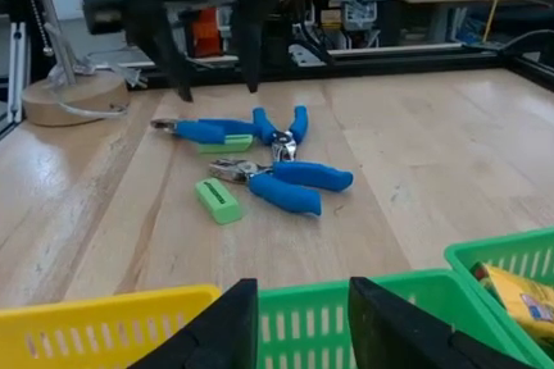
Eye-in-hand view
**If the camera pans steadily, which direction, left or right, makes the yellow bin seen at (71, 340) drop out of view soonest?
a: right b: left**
a

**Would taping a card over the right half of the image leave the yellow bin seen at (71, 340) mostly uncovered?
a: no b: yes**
b

